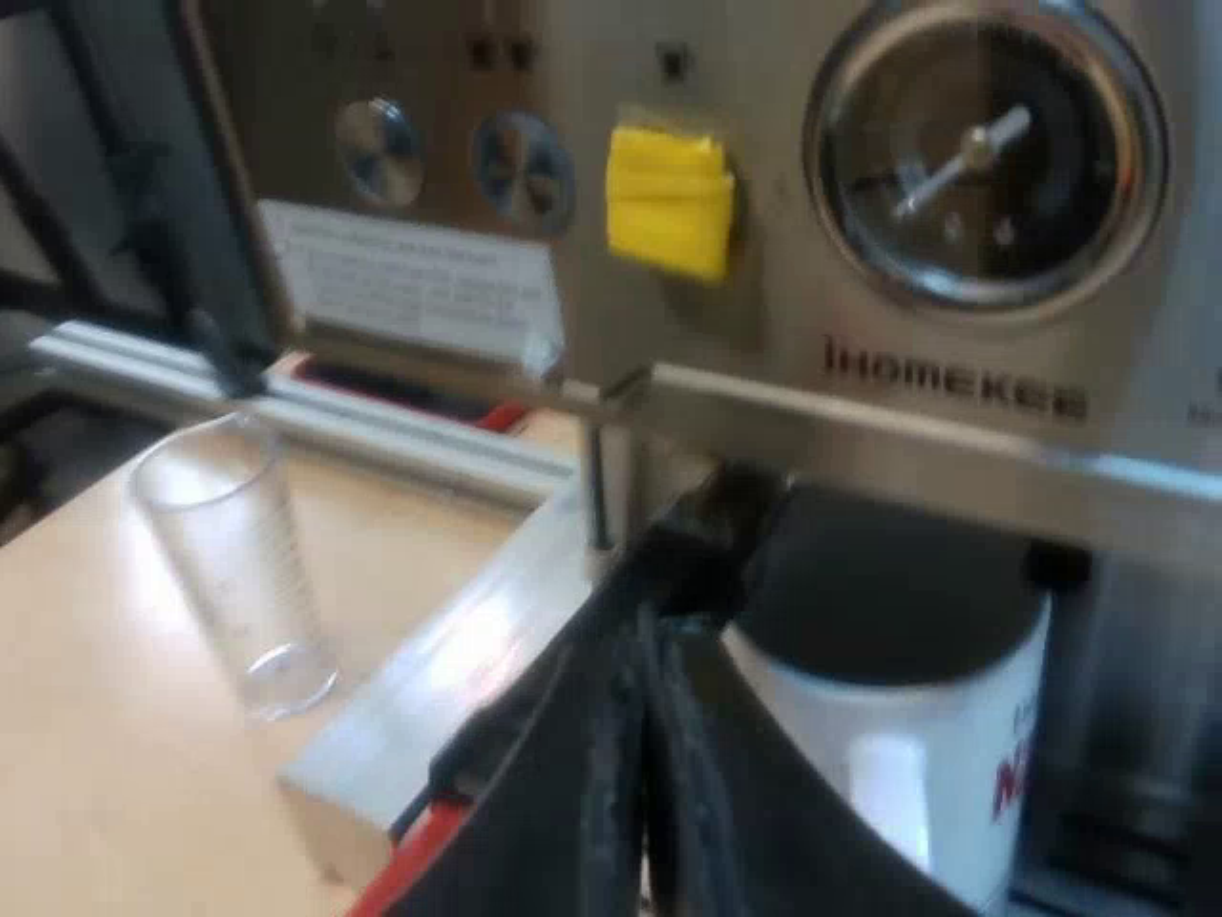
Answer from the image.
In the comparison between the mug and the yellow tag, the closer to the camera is the yellow tag.
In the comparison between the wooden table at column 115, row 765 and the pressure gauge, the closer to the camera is the pressure gauge.
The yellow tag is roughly 2 cm across.
